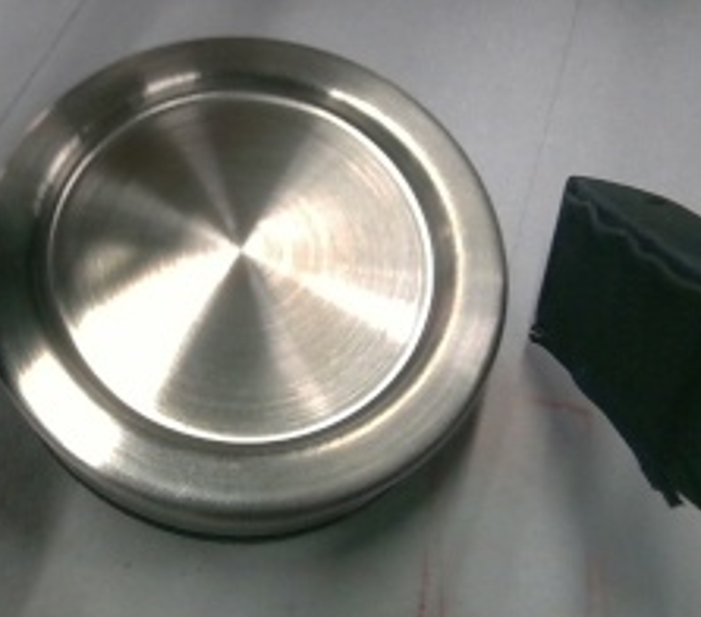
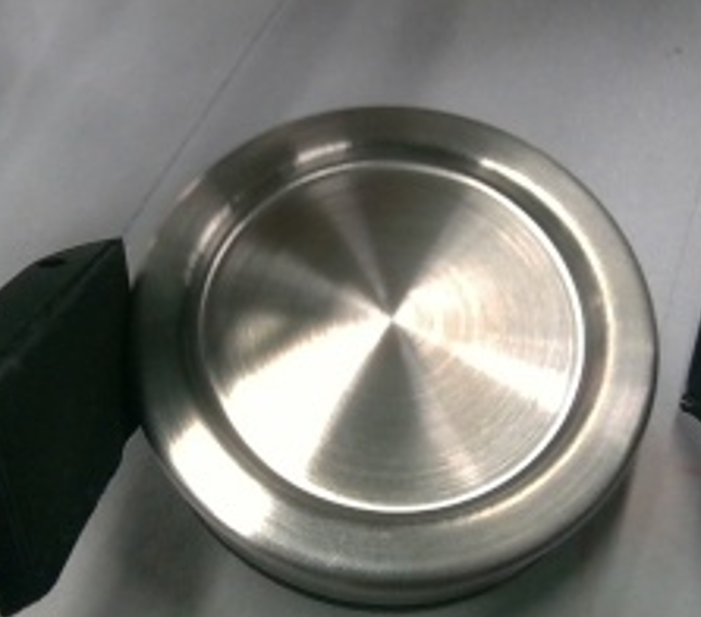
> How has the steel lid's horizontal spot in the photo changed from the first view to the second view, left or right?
Right.
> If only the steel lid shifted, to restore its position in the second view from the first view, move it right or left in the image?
Right.
